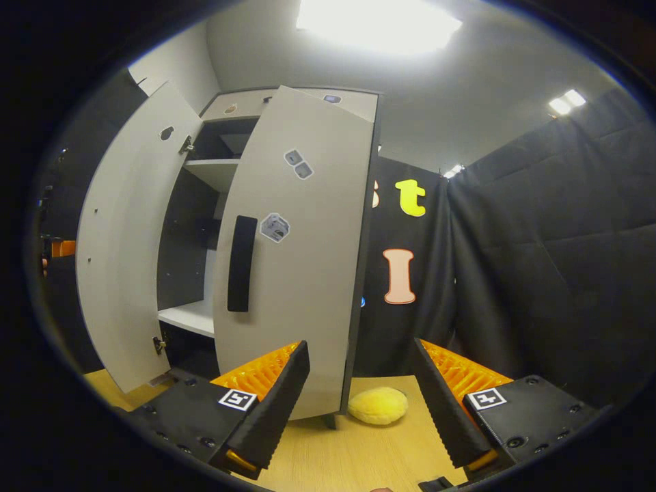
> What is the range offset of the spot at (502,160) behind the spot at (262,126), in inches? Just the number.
12.9
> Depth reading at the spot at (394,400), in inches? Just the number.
18.1
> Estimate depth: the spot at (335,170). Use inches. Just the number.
16.7
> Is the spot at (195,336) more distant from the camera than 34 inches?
no
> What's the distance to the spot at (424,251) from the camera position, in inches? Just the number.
41.8
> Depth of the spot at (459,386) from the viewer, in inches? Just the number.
2.8
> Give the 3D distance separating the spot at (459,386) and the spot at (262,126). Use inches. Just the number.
21.2
